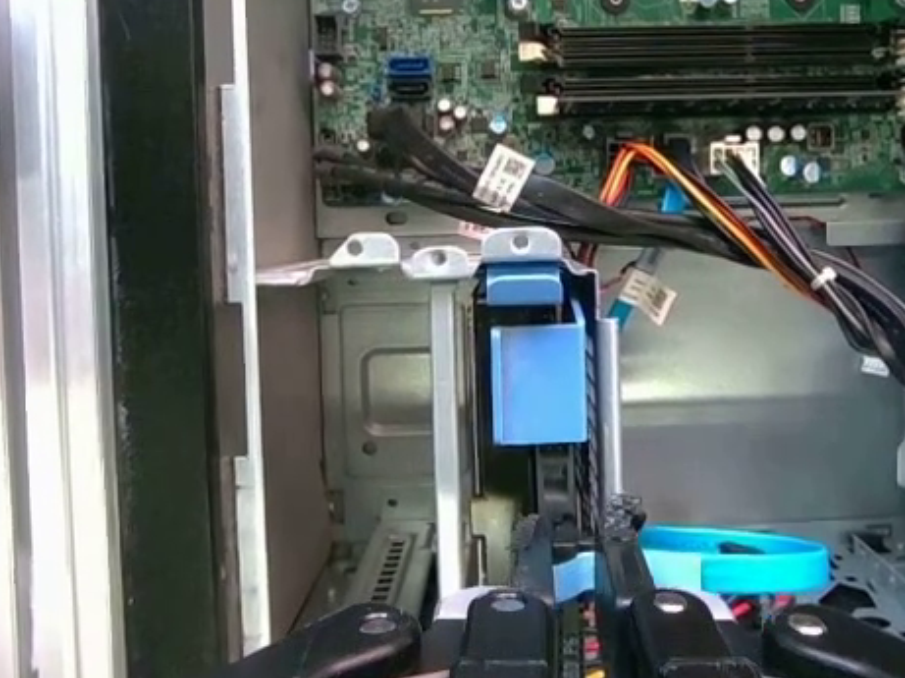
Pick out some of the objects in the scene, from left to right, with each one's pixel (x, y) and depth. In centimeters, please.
blue plastic drive latch: [540, 372], 17.2 cm
yellow cable: [615, 181], 27.6 cm
yellow cable: [729, 221], 26.1 cm

